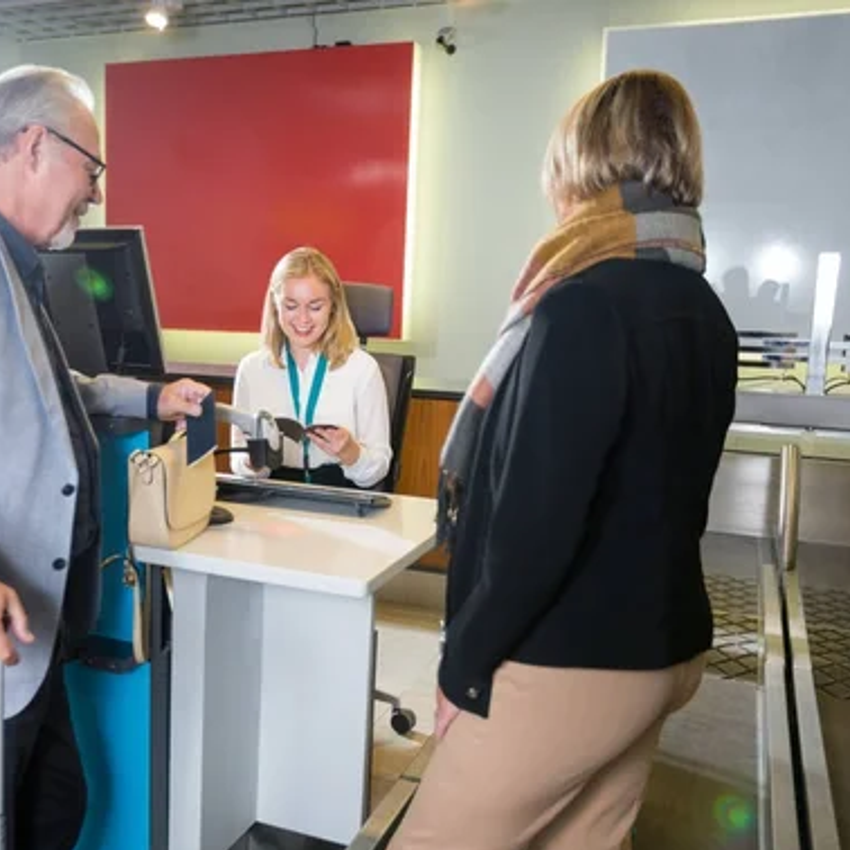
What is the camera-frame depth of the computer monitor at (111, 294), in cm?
217.6
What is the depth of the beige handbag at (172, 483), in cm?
174.7
